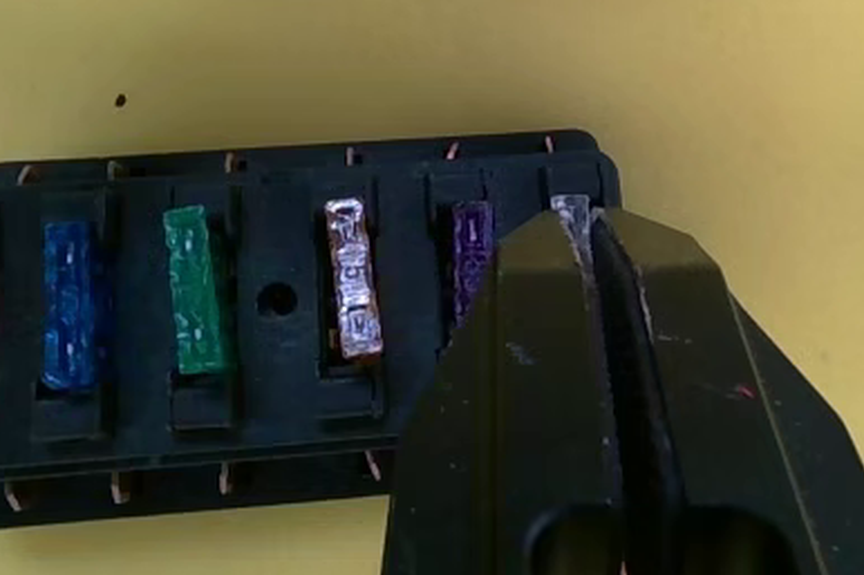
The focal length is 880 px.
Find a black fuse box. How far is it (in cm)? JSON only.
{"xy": [305, 423], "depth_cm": 11.4}
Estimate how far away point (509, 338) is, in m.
0.069
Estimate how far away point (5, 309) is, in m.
0.118
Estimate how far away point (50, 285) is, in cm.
11.6
